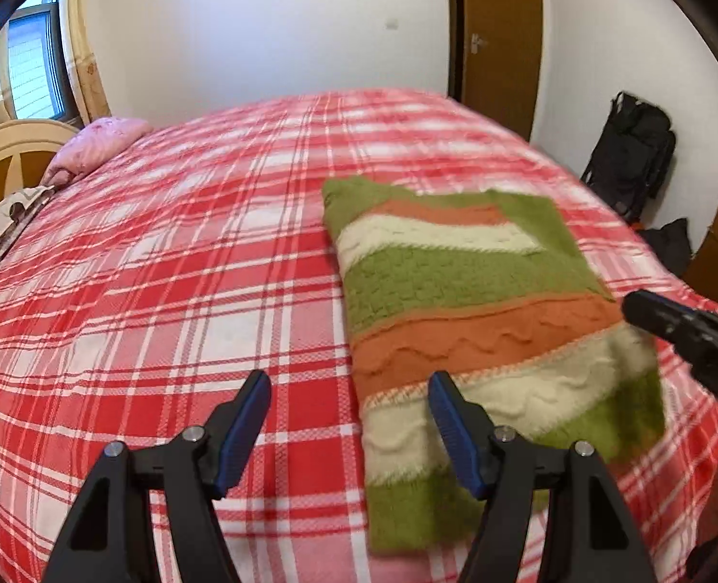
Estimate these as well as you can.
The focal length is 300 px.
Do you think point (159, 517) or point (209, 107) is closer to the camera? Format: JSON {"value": "point (159, 517)"}
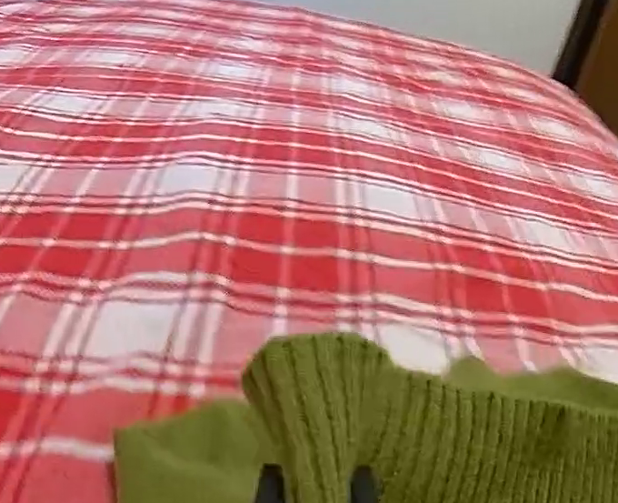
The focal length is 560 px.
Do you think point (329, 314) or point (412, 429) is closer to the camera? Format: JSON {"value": "point (412, 429)"}
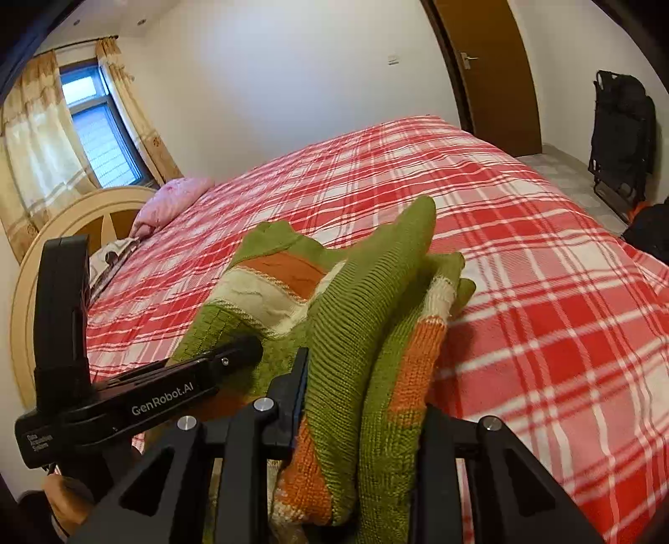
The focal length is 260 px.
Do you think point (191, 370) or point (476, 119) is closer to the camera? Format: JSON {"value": "point (191, 370)"}
